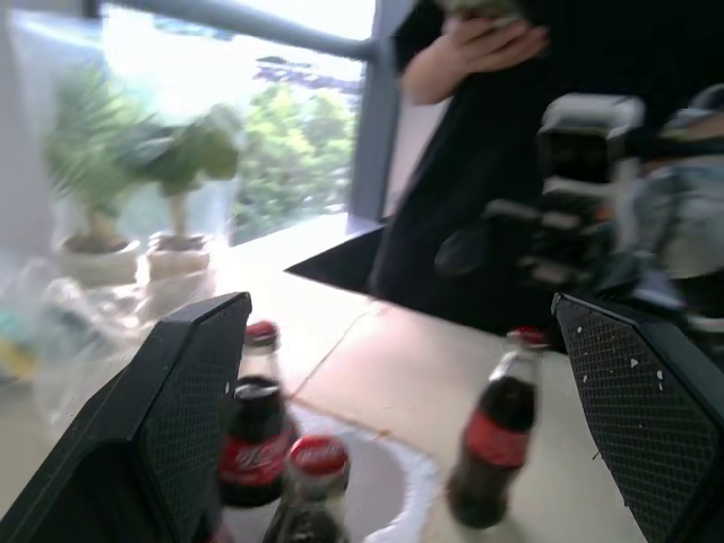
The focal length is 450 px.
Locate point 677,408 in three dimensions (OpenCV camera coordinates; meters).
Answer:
(0.047, 0.020, 0.065)

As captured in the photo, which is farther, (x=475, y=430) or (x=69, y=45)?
(x=69, y=45)

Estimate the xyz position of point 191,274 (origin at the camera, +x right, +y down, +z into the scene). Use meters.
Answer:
(-0.223, 0.000, 0.584)

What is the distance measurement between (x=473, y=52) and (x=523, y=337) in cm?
35.9

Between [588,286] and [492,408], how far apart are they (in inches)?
4.85

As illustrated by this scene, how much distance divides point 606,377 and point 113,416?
0.271 ft

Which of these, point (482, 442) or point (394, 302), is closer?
point (482, 442)

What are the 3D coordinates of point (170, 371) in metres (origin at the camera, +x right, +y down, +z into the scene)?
(-0.029, 0.015, 0.066)

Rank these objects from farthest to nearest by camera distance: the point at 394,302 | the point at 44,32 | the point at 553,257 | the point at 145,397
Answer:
the point at 394,302
the point at 44,32
the point at 553,257
the point at 145,397

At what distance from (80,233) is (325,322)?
340 mm

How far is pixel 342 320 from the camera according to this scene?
0.67 m

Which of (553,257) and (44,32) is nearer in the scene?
(553,257)

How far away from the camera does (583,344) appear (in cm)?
9.1

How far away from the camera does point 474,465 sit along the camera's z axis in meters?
0.35

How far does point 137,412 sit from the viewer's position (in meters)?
0.06

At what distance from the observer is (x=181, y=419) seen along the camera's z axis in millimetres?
68

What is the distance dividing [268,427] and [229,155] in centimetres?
41.7

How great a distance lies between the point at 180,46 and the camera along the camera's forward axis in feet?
1.93

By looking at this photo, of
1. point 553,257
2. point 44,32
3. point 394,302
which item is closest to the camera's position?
point 553,257

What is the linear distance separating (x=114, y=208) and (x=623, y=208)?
56.1 cm

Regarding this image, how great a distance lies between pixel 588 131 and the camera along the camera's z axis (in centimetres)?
26.3

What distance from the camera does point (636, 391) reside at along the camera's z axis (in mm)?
74

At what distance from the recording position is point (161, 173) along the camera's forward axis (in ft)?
1.79
